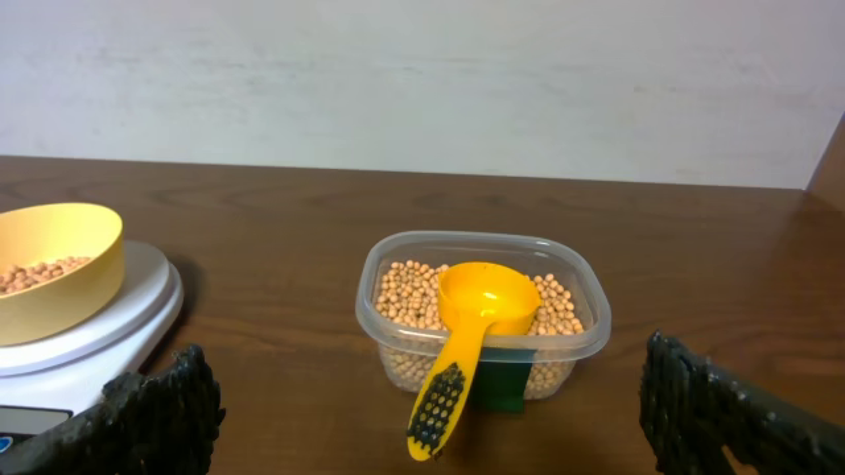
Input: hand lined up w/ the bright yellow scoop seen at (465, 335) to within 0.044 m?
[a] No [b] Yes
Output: [a] No
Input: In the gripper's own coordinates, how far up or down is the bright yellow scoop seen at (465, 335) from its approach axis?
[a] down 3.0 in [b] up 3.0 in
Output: [a] down 3.0 in
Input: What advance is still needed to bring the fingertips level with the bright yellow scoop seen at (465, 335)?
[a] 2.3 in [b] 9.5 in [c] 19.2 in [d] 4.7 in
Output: [d] 4.7 in
